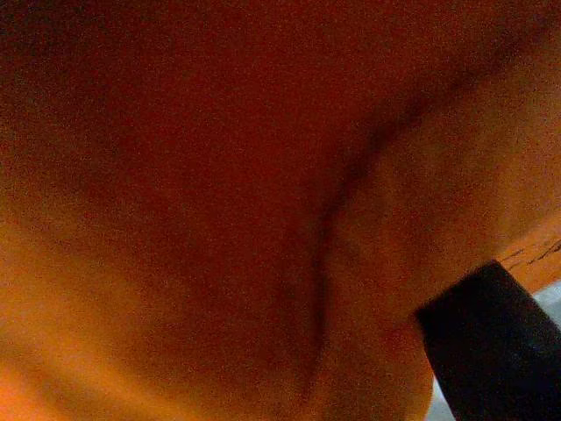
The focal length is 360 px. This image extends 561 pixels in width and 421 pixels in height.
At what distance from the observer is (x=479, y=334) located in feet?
0.22

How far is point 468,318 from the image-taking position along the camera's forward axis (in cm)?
6.8

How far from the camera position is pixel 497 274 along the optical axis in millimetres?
72

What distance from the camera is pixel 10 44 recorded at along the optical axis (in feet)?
0.23

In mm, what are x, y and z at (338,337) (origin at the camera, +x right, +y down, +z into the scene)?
(11, 25, 69)

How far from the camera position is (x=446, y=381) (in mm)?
67

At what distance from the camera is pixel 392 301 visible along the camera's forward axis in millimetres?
70

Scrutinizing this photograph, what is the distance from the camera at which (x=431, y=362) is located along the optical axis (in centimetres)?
7.2

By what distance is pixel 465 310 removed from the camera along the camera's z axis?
0.07 m

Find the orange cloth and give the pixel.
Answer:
(218, 218)
